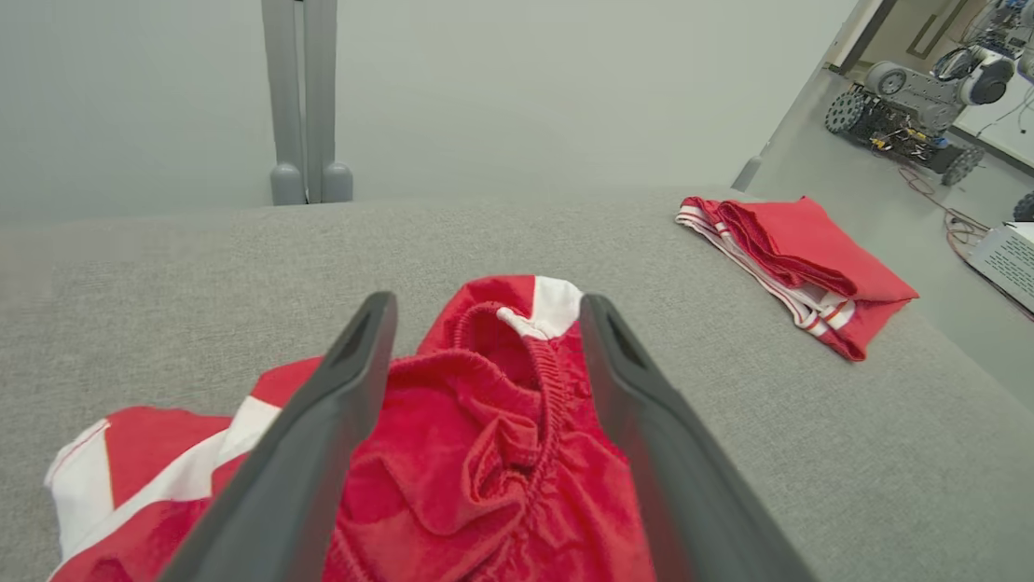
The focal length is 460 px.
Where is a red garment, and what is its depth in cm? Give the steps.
Position in the image: (781, 239)
Opposite edges: (733, 200), (880, 327)
Apparent size = √((880 − 733)² + (327 − 200)²) = 194 px
Actual size ≈ 16.8 cm
Depth = focal length × actual size ÷ apparent size = 460 × 16.8 ÷ 194 = 39.8 cm
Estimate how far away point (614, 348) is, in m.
0.092
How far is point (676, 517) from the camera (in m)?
0.063
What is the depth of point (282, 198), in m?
0.646
